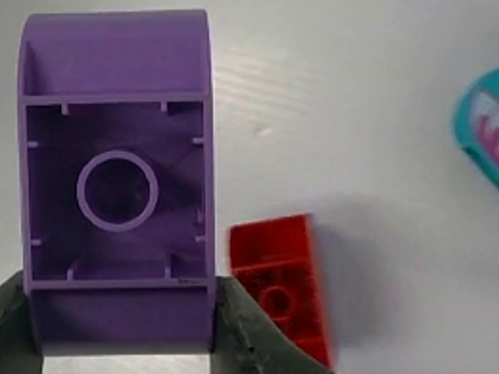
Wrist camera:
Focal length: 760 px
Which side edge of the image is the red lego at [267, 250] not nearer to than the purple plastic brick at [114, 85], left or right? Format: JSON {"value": "left"}
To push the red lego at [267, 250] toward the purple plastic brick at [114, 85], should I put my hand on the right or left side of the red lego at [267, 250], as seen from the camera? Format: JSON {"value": "right"}
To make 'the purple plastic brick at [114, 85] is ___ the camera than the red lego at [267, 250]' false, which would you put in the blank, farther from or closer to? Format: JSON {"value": "farther from"}
